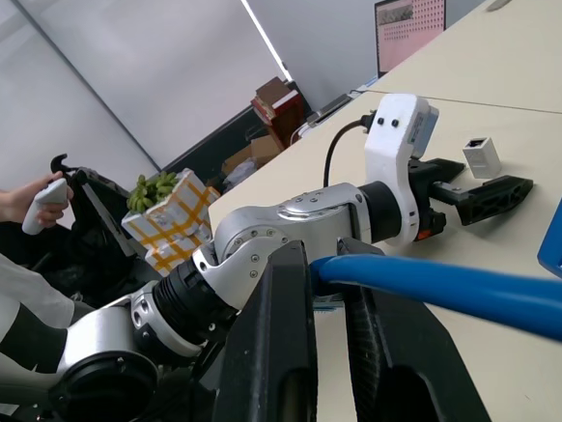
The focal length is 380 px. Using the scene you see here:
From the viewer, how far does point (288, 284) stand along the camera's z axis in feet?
0.24

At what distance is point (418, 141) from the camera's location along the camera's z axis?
26.5cm

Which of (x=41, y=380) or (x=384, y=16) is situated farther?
(x=384, y=16)

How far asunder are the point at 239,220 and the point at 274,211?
2.7 cm

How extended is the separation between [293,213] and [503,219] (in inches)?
6.64

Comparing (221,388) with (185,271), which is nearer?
(221,388)

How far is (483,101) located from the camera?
441 millimetres

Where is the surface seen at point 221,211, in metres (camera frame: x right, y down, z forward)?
(-0.110, 0.001, 0.710)

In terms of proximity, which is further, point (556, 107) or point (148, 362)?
point (556, 107)

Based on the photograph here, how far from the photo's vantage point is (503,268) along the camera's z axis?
0.26 m

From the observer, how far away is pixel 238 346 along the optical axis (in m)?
0.06

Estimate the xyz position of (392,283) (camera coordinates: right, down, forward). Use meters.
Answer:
(0.018, 0.012, 0.060)

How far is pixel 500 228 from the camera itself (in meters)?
0.29

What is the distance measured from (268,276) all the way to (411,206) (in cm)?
21.8

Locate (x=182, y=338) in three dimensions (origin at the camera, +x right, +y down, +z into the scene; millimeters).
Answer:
(-70, 92, 271)

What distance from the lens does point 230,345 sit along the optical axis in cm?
6.6

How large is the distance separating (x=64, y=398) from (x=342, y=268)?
10.12 inches

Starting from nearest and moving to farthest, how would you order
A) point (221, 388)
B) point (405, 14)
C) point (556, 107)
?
point (221, 388)
point (556, 107)
point (405, 14)

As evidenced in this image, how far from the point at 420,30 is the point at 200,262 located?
852mm

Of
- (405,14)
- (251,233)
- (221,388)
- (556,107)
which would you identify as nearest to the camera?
(221,388)

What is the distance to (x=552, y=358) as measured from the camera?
20.5cm

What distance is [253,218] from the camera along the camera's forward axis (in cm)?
25.1

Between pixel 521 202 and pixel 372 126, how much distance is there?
13.3cm
